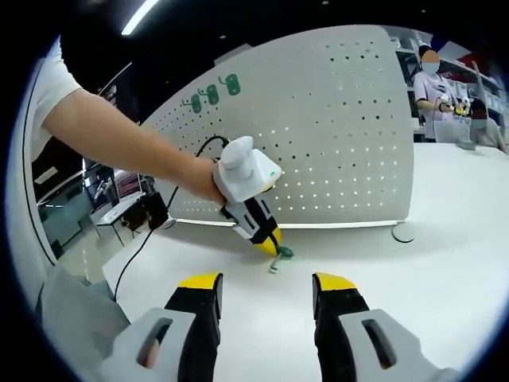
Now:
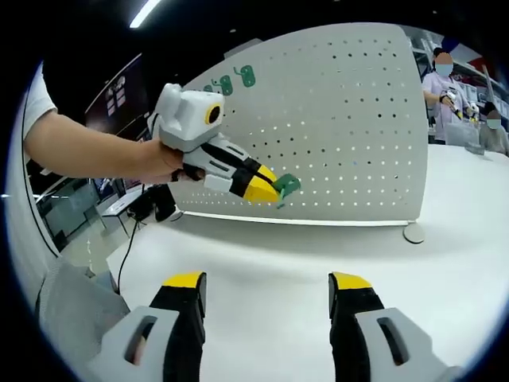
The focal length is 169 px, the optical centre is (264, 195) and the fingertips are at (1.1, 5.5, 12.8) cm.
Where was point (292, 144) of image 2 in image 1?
[277, 150]
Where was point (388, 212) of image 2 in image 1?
[376, 212]
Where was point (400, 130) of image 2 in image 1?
[384, 131]
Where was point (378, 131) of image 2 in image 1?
[363, 133]
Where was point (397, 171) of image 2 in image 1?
[383, 172]
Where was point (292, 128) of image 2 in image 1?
[276, 134]
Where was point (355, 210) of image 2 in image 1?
[343, 212]
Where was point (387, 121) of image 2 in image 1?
[371, 123]
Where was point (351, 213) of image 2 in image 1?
[339, 215]
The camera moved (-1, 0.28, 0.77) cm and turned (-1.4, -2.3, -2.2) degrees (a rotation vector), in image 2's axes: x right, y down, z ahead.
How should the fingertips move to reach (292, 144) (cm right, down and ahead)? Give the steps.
Match in image 1: (277, 150)
Lens distortion: small
Corrected for the turn = (277, 150) rotated by (1.4, 2.3, 2.2) degrees = (286, 146)
Parallax in x = 286 − 292 = -6 px, too small to triangulate
Estimated depth ≈ 28.4 cm
Right of the camera ≈ 5.0 cm
Down from the camera ≈ -9.1 cm
Offset = (right, down, depth) − fingertips = (5.0, -9.1, 28.4) − (1.1, 5.5, 12.8) = (3.9, -14.6, 15.6) cm
Between the fingers? no
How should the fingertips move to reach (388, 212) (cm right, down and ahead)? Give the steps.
Match in image 1: (376, 212)
Lens distortion: too large to triangulate
Estimated depth ≈ 25.4 cm
Right of the camera ≈ 23.5 cm
Down from the camera ≈ 3.1 cm
Offset = (right, down, depth) − fingertips = (23.5, 3.1, 25.4) − (1.1, 5.5, 12.8) = (22.4, -2.4, 12.6) cm
Between the fingers? no
